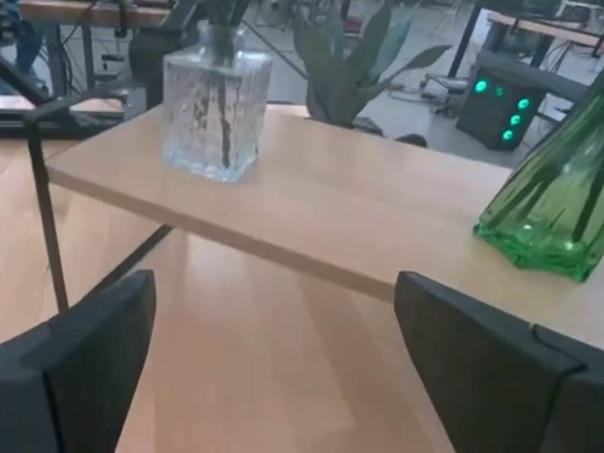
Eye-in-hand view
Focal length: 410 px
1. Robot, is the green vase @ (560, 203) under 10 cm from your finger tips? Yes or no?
no
